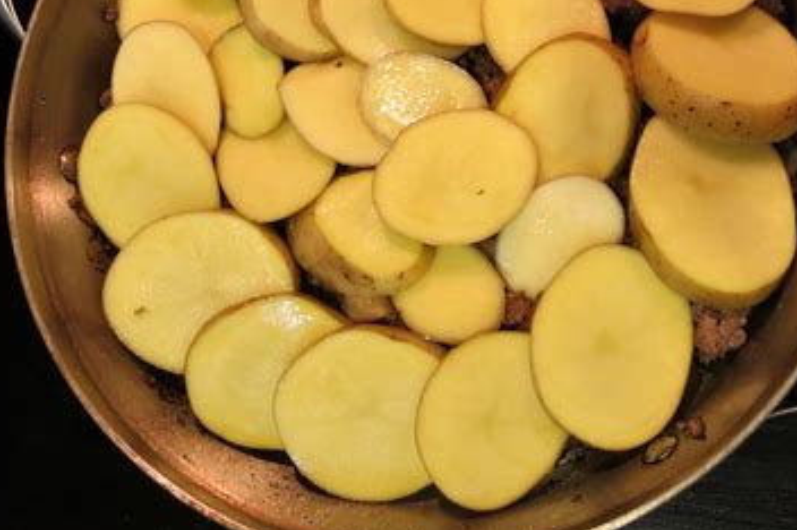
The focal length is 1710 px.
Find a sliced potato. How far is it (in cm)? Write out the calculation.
Position in the image: (612, 349)
Endpoints: (605, 245), (616, 449)
Span in the image = √((616 - 605)² + (449 - 245)²) = 204 px
Actual span ≈ 6.6 cm
Distance from the camera = focal length × actual span / span in the image = 1710 × 6.6 / 204 = 55.3 cm
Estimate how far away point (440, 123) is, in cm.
57.1
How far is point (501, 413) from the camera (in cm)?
56.0
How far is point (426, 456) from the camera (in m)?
0.558
